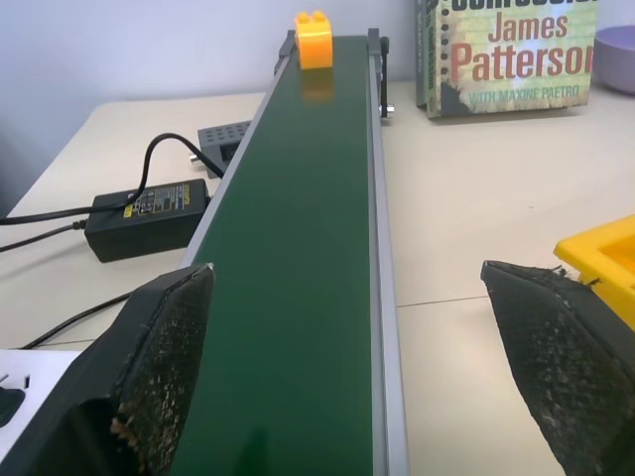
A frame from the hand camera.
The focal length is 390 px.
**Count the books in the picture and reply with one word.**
One

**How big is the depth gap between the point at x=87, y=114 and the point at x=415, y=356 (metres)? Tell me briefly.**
Roughly 0.333 m farther from the camera.

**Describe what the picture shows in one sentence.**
A gripper's two dark fingers frame a green conveyor belt with an orange-yellow toy block at its far end, with a book, a black power adapter and a yellow container on the table around it.

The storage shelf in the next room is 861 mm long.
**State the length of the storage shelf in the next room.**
861 mm

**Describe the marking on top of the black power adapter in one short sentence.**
It has a label with small yellowish print.

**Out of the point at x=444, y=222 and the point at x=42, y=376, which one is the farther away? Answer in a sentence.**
The point at x=444, y=222 is the farther one.

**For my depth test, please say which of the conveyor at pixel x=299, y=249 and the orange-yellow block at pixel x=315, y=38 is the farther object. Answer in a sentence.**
It's the orange-yellow block.

